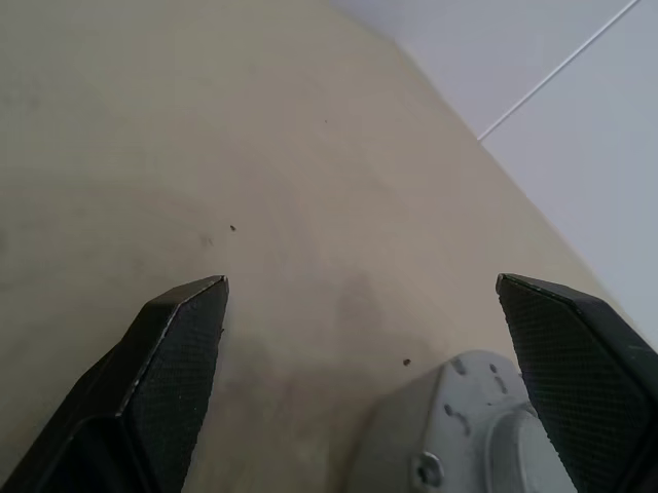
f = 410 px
[INFO] depth reading for the point at 478,448: 97 mm.
[INFO] the point at 574,213 distance from lens: 513 mm.
[INFO] the point at 578,384/the point at 417,357 closer to camera: The point at 578,384.
[INFO] farther item, the point at 453,466 vs the point at 165,478: The point at 453,466.
[INFO] camera-to-point at 316,471 distance: 103 mm.
[INFO] distance the point at 478,448 to the point at 417,357: 63 mm.
[INFO] the point at 574,213 ↔ the point at 578,384 distance: 527 mm.
